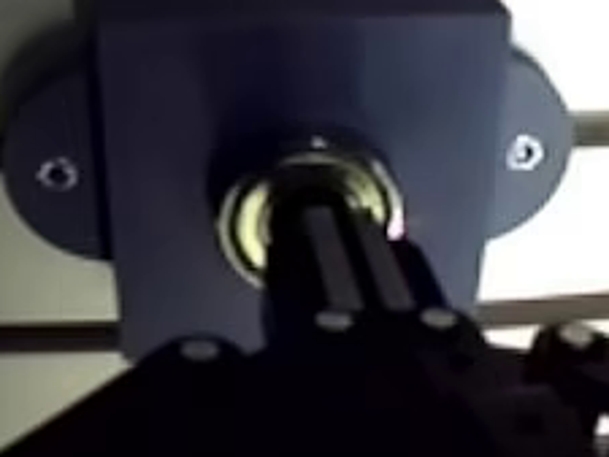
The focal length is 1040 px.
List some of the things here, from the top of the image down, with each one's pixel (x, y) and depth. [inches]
- silver metal part: [526, 152]; 8.2 in
- silver metal part: [60, 174]; 8.3 in

